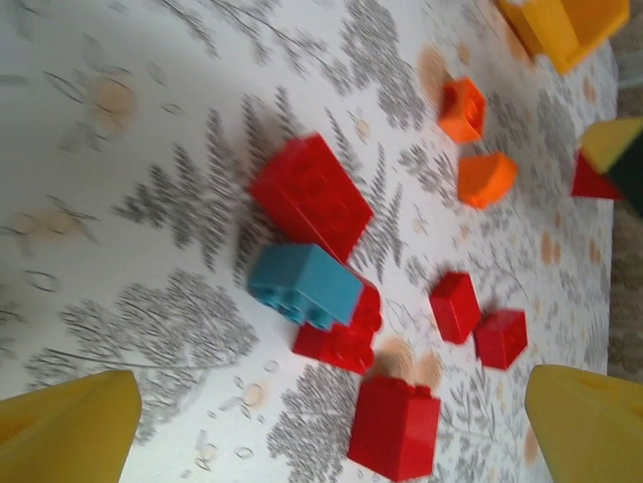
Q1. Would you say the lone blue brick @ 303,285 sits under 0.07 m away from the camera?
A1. no

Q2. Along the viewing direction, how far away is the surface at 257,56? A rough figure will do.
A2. ~0.16 m

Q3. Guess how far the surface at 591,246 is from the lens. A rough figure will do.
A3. ~0.57 m

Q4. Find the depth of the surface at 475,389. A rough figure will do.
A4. ~0.30 m

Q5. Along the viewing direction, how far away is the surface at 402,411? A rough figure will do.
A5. ~0.19 m

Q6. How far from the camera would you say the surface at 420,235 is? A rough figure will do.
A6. ~0.25 m

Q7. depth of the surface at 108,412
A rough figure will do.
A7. ~0.08 m

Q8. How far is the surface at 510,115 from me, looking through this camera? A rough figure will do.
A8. ~0.36 m

